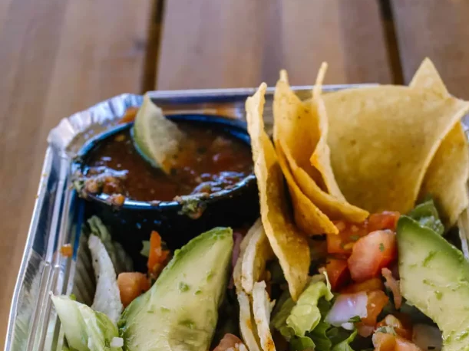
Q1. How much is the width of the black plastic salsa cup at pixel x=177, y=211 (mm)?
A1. Roughly 69 mm.

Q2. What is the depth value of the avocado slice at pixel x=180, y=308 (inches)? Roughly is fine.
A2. 12 in or so.

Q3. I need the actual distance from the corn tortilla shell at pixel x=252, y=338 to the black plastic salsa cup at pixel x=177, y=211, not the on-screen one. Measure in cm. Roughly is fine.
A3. Looks like 7 cm.

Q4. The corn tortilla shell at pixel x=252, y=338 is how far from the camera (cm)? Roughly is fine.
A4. The corn tortilla shell at pixel x=252, y=338 sits about 31 cm away.

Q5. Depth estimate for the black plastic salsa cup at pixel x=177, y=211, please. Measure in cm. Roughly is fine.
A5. 35 cm, roughly.

